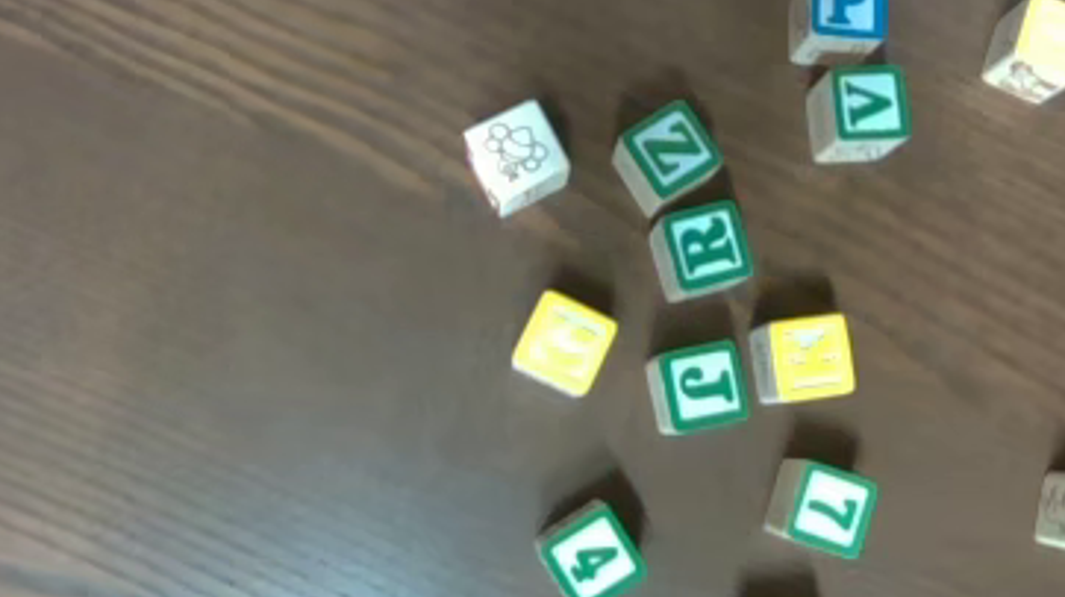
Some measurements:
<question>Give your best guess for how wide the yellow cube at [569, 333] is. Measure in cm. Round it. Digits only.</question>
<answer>3</answer>
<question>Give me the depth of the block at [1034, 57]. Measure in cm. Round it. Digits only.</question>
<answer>39</answer>
